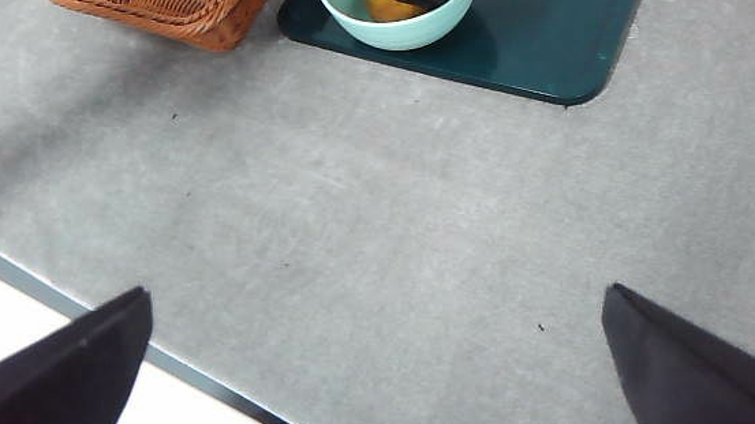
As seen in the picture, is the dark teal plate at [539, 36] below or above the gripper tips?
above
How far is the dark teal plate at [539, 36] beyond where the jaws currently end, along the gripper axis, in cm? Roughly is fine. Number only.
34
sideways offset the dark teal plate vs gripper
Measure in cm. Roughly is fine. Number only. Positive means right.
12
